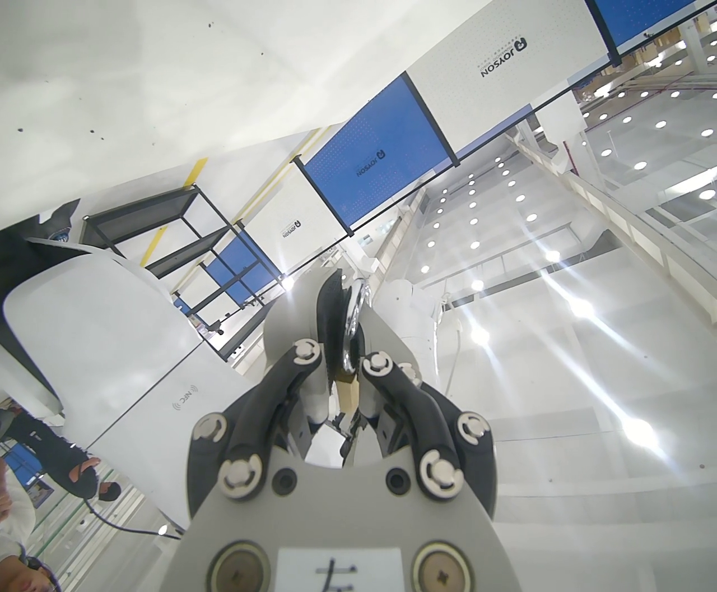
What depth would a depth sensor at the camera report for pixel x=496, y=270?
804 cm
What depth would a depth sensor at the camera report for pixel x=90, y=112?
13 cm
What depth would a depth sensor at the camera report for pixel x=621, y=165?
666 cm
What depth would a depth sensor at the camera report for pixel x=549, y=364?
659 cm
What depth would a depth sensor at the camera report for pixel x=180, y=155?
25 cm
